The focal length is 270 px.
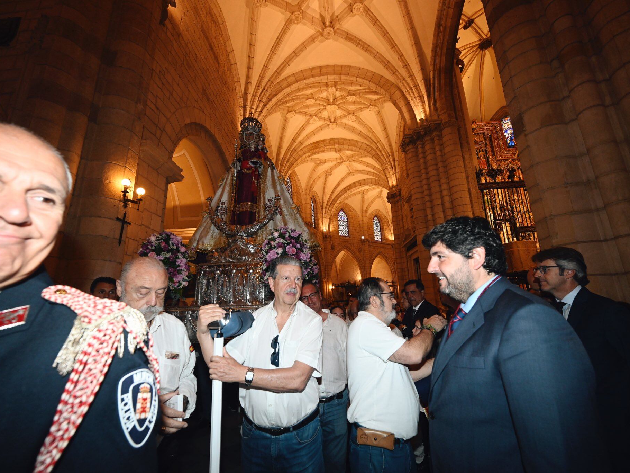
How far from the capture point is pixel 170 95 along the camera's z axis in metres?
6.34

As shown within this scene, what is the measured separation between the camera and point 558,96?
347 cm

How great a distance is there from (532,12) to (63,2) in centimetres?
737

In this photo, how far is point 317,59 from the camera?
12906 millimetres

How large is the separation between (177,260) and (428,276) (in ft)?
28.2

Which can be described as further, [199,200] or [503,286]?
[199,200]

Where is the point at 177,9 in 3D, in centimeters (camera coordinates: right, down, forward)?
(-339, -559, 680)

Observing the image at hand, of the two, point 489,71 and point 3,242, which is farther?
point 489,71

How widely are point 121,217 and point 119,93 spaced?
2.24 m

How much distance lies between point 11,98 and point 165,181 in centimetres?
250

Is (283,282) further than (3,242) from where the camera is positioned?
Yes

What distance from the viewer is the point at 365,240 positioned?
26.0 m

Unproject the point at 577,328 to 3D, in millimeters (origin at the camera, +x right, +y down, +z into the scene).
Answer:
(1927, 677, 2006)

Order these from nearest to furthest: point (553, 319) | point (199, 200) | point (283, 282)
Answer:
point (553, 319), point (283, 282), point (199, 200)

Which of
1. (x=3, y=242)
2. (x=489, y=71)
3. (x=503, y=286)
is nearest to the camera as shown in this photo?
(x=3, y=242)

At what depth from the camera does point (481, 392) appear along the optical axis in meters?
1.24

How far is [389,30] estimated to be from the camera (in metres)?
11.3

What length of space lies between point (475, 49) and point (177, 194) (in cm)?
1607

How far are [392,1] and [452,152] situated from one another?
254 inches

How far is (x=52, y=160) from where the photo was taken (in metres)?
0.77

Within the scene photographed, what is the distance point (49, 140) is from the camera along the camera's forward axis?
12.8ft

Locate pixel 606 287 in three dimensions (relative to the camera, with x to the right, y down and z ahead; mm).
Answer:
(3055, 531, 2861)

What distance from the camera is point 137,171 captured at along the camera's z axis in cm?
518
